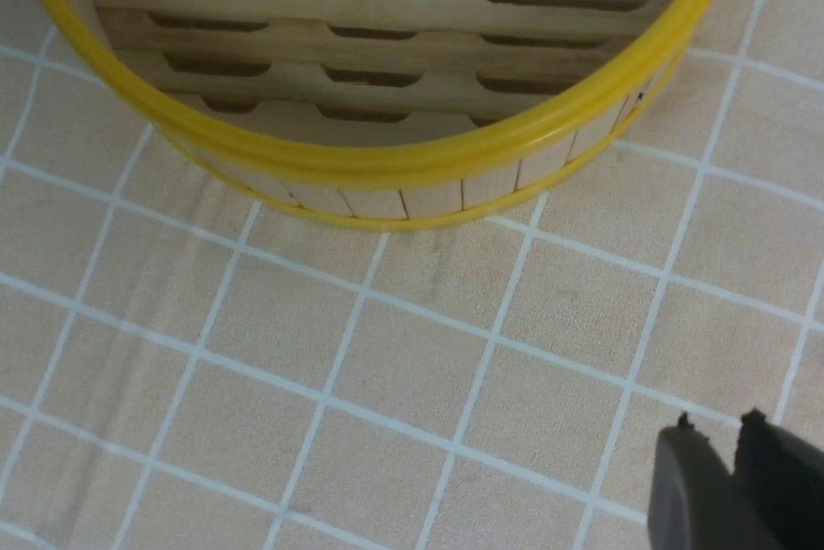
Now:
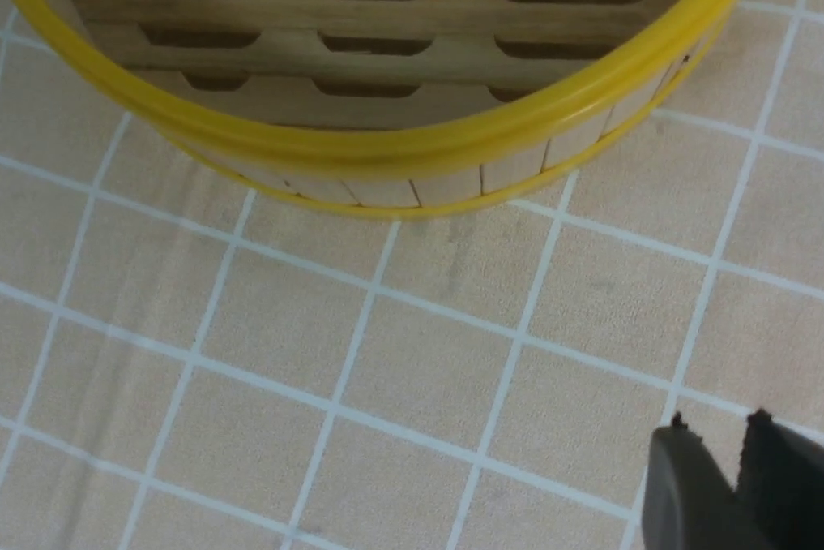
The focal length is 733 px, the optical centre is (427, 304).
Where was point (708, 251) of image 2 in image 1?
[660, 265]
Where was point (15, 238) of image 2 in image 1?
[39, 241]
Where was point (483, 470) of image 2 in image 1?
[458, 457]
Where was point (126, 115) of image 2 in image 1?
[146, 132]
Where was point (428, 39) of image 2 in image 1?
[418, 74]
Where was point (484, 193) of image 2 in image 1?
[465, 208]
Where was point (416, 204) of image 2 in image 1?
[404, 216]
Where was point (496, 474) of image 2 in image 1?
[469, 460]
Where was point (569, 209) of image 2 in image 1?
[539, 226]
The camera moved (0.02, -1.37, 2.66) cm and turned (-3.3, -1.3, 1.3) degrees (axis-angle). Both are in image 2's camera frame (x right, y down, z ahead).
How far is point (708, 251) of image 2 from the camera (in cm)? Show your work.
Match in image 1: (660, 265)
Lens distortion: small
With the camera's turn undone = (660, 265) rotated by (3.3, 1.3, -1.3) degrees = (678, 216)
Parallax in y = 216 - 251 = -35 px
Pixels from centre = 216 - 304 = -88 px
Depth = (focal length · move down - pixels from centre · move ahead) / parallax = (733 · (-1.37) - (-88) · 2.66) / (-35) = (-1004.21 - (-234.08)) / (-35) = -770.13 / (-35) = 22.0 cm
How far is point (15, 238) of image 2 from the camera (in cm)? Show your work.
Match in image 1: (39, 241)
Lens distortion: small
With the camera's turn undone = (39, 241) rotated by (3.3, 1.3, -1.3) degrees = (56, 208)
Parallax in x = 56 - 15 = 41 px
Pixels from centre = 56 - 427 = -371 px
Depth = (focal length · move right - pixels from centre · move ahead) / parallax = (733 · 0.02 - (-371) · 2.66) / 41 = (14.66 - (-986.86)) / 41 = 1001.52 / 41 = 24.4 cm
